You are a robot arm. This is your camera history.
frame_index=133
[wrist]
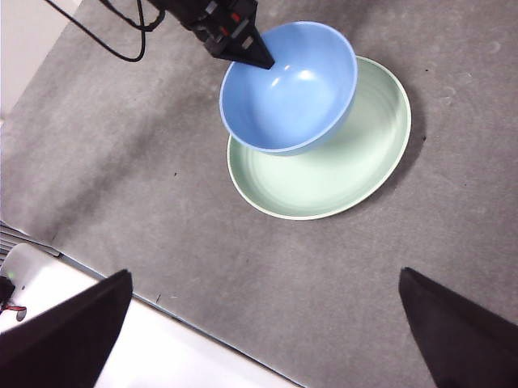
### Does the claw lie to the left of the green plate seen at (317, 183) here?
Yes.

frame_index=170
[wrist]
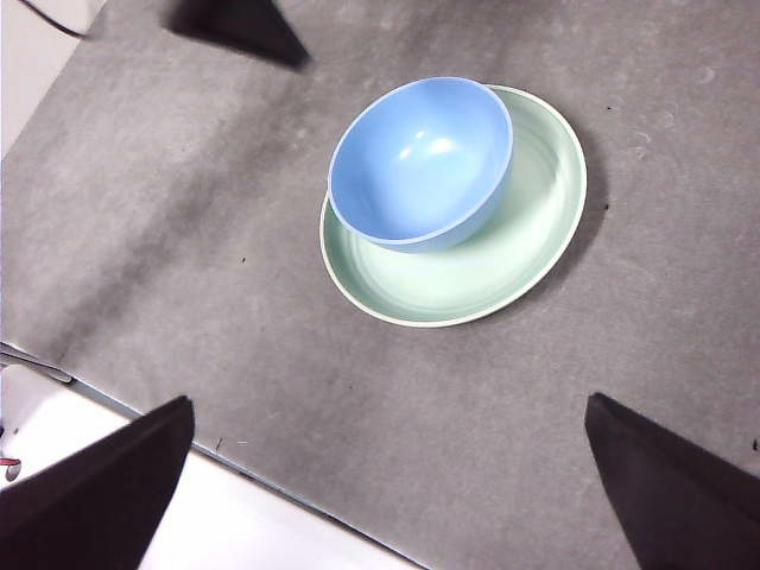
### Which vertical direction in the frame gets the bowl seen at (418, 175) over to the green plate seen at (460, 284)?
Down.

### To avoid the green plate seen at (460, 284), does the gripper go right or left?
Left.

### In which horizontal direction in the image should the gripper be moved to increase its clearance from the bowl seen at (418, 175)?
Left.

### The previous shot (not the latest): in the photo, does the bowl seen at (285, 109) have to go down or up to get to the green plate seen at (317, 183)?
Down.

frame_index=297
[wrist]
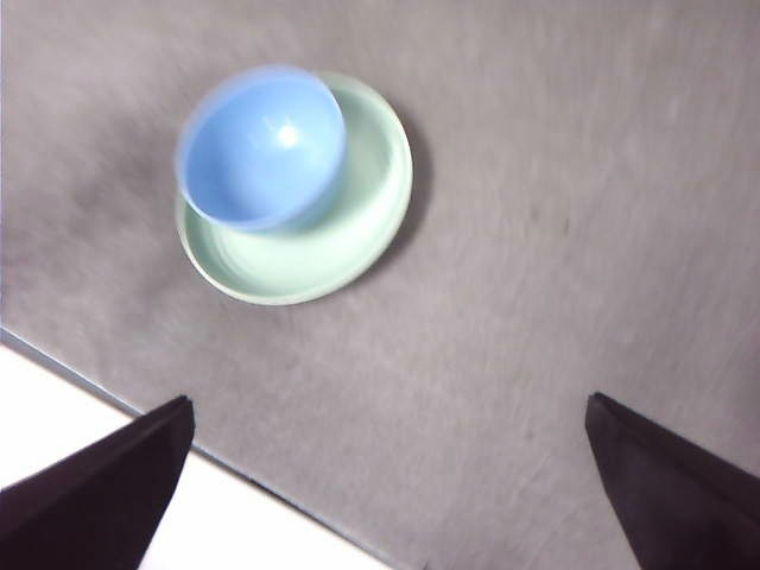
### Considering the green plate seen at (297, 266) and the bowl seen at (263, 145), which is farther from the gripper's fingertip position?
The bowl.

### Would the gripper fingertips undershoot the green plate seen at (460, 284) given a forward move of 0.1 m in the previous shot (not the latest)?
Yes.

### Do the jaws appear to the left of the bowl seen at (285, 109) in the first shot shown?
Yes.

